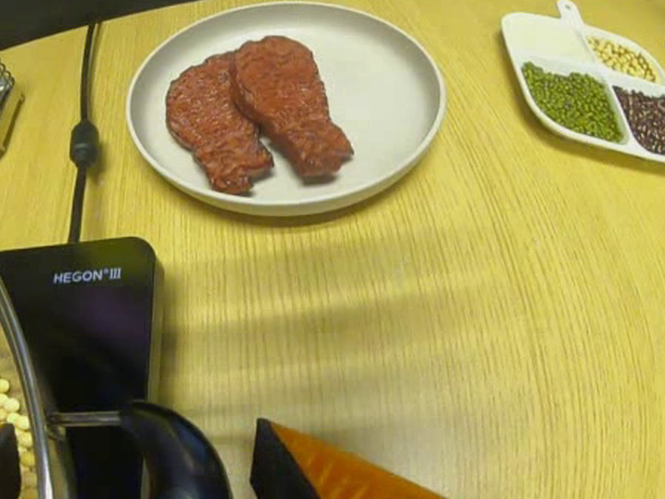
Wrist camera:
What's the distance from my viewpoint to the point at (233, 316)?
It's 241 mm away.
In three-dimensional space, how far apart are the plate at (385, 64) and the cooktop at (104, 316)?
The distance is about 268 mm.
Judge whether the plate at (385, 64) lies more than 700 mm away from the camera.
no
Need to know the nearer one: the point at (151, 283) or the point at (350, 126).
The point at (151, 283) is closest.
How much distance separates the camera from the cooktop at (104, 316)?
I'd estimate 187 mm.
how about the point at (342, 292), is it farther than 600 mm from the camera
no
